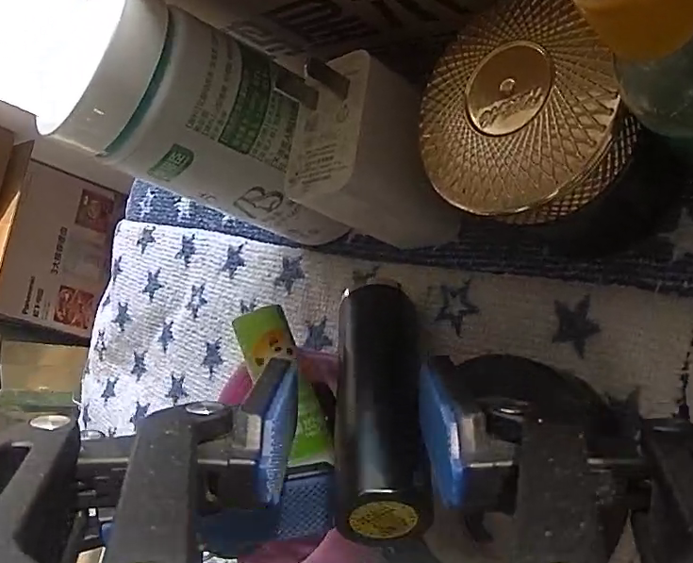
- Range to the spot at 602,114? No need to be exact. Tell me briefly.
- Somewhere near 14 cm.
- Which is more close to camera, the spot at 14,341 or the spot at 404,203? Answer in a sentence.
- Pretty sure it's the spot at 404,203.
- Out of the spot at 391,226 and the spot at 140,68, which one is the farther away? Answer in a sentence.
- My answer is the spot at 391,226.
